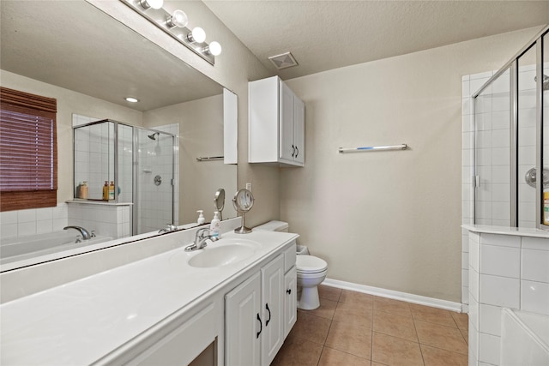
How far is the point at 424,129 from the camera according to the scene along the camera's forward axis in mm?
2080

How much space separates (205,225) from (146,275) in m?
0.63

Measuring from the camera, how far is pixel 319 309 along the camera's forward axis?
78.3 inches

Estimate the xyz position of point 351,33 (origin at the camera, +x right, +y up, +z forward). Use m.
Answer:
(0.65, 1.26, 1.86)

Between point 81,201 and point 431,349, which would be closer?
point 81,201

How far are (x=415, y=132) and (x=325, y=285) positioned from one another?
1831 millimetres

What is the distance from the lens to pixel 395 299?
2160mm

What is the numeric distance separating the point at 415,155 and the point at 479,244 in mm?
1128

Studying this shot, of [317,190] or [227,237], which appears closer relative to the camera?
[227,237]

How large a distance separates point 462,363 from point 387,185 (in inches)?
54.5

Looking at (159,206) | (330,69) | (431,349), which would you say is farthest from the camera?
(330,69)

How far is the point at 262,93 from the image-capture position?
1.96m

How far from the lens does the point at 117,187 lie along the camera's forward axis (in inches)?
40.7

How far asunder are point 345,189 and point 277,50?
1.54m

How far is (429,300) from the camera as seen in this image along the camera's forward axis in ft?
6.76

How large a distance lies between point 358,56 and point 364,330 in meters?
2.44

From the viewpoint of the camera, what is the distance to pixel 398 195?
217cm

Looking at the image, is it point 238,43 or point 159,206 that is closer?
point 159,206

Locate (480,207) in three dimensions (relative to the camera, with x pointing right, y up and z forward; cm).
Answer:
(177, -21, 189)

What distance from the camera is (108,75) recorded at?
3.31 ft

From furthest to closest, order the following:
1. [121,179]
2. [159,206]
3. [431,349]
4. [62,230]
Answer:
[431,349], [159,206], [121,179], [62,230]

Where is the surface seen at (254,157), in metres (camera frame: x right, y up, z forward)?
(-0.18, 0.23, 2.01)

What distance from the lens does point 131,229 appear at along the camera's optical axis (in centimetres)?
109
